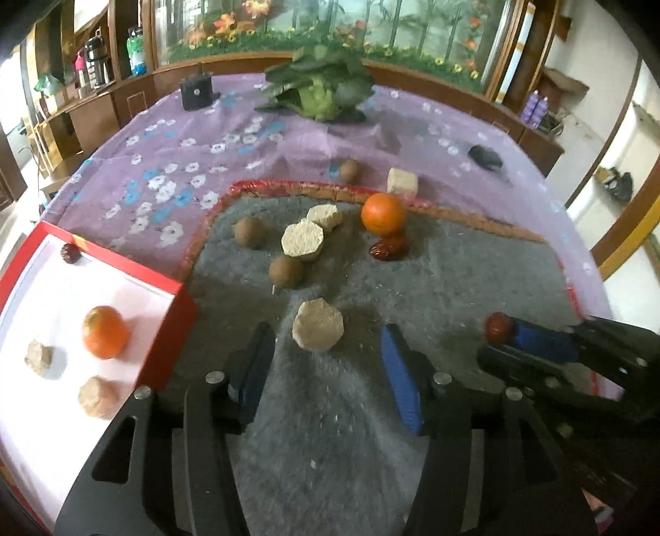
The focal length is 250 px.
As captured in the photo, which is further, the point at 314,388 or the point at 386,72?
the point at 386,72

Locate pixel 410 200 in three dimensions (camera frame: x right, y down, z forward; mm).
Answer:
(80, -66, 230)

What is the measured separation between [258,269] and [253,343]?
84 millimetres

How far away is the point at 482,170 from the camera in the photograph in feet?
1.07

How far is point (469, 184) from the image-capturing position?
0.29 meters

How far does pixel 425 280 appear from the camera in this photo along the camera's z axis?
186mm

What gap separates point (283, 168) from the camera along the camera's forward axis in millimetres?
238

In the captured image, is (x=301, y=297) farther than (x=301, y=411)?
Yes

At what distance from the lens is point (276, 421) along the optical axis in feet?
0.39

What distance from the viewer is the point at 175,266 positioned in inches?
6.67

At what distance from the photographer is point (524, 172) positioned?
0.37m

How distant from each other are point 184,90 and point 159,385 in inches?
18.20

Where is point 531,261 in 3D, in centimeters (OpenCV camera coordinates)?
(22.9, -0.9, 21.7)

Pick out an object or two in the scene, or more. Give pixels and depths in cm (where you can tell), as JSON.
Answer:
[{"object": "black box", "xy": [196, 92], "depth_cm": 32.1}, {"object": "date", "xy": [70, 252]}, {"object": "beige block", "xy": [402, 182], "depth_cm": 22.9}, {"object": "leafy cabbage", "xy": [320, 89], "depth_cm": 29.0}, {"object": "purple flowered cloth", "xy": [186, 165], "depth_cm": 24.4}, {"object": "red-rimmed white tray", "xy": [173, 305], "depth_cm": 11.8}]

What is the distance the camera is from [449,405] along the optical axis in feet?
0.21

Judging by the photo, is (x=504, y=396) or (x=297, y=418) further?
(x=297, y=418)

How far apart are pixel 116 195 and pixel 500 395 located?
0.36 metres

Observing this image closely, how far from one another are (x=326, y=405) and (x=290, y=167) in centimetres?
21.6
